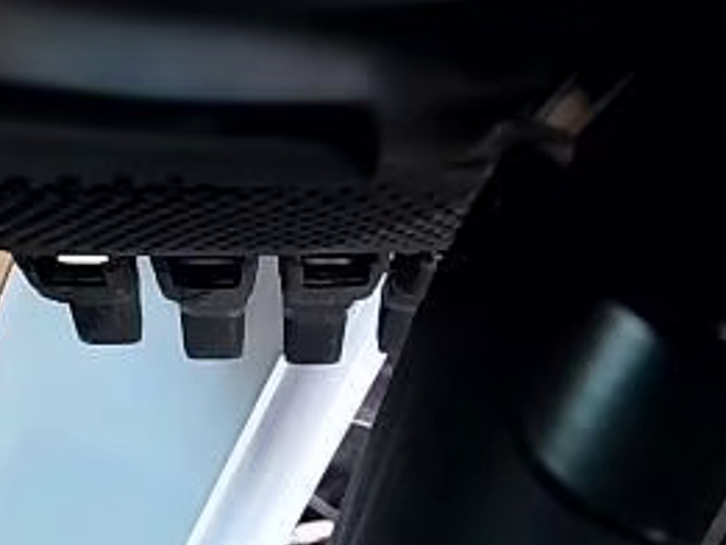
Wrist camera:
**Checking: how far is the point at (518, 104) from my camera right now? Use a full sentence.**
Relative to the camera, the point at (518, 104) sits at a depth of 56 millimetres.

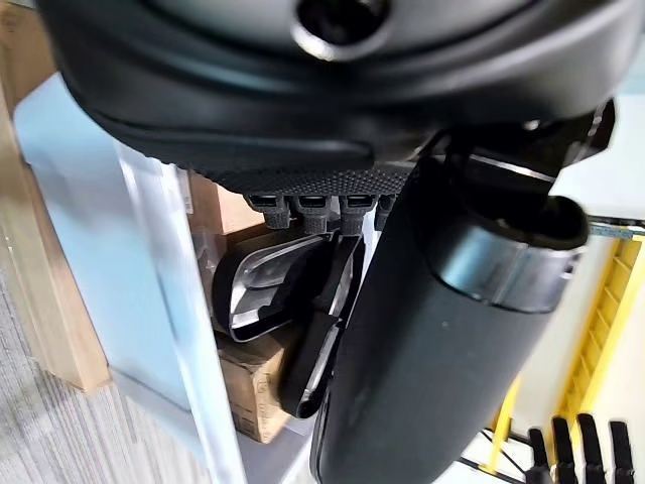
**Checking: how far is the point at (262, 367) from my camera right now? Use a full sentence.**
Relative to the camera, the point at (262, 367) sits at a depth of 406 millimetres.

